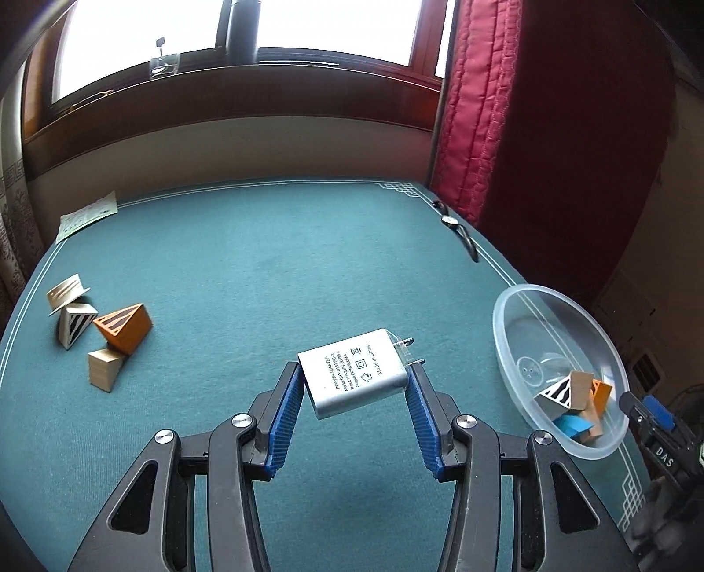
Input: What distance separates the spot at 179,229 from the camera?
Output: Maybe 31.6 cm.
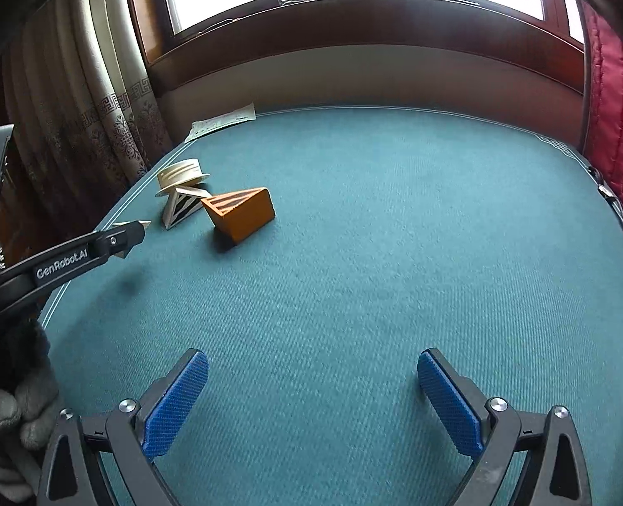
Input: What distance separates the spot at 121,337 from the camera?
Output: Maybe 15.0 cm.
